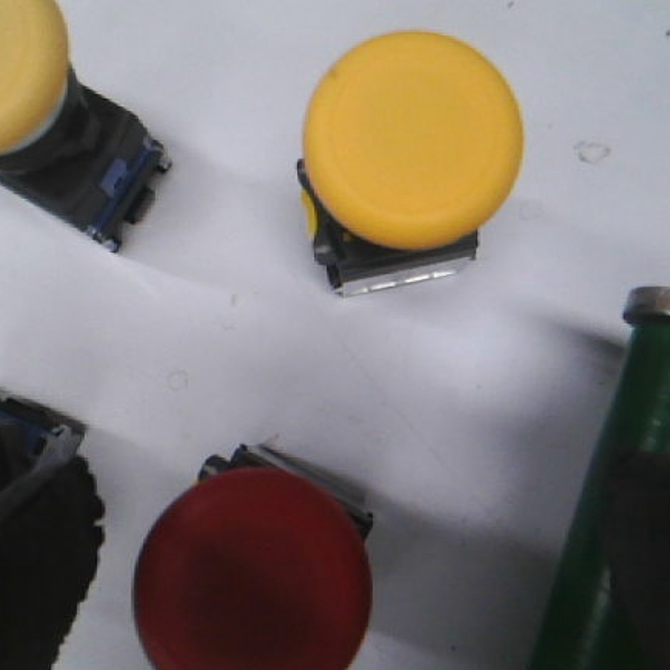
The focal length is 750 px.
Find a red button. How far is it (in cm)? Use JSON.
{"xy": [253, 576], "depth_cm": 12.1}
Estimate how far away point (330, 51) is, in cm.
21.0
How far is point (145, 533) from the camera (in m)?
0.194
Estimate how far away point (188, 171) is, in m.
0.205
